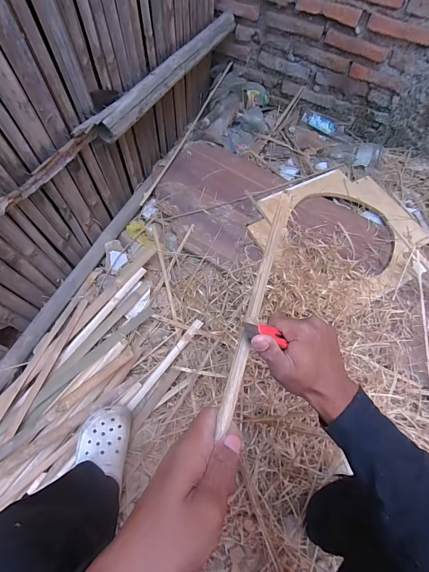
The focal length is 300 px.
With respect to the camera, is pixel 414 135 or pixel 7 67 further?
pixel 414 135

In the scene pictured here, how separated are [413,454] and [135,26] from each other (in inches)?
38.73

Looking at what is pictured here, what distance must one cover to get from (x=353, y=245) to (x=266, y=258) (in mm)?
669

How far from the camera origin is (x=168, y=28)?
826 mm

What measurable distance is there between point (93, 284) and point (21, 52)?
50.9 cm

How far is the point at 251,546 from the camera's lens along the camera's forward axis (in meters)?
0.629

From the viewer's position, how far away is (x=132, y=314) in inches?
32.09

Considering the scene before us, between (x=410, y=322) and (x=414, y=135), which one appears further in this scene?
(x=414, y=135)

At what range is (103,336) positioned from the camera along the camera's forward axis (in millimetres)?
769

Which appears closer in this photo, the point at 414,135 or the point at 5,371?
the point at 5,371

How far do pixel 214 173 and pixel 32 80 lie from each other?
56.6 centimetres

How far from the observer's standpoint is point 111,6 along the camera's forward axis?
2.092 feet

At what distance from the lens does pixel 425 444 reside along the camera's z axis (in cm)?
70.0

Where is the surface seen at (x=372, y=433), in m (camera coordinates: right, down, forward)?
(0.160, 0.149, 0.298)

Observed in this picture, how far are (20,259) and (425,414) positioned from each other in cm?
102.5

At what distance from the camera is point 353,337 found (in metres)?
0.691

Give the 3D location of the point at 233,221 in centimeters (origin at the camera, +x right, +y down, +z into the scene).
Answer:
(6.1, -20.5, 93.5)

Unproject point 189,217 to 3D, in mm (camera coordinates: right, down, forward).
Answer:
(-79, -217, 941)

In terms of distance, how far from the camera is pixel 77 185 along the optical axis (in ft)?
2.489

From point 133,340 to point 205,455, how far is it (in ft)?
1.966

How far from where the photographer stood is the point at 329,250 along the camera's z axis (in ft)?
2.578

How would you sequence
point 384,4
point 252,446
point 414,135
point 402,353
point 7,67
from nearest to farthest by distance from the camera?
point 7,67, point 252,446, point 402,353, point 384,4, point 414,135

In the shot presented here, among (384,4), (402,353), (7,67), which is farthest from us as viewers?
(384,4)
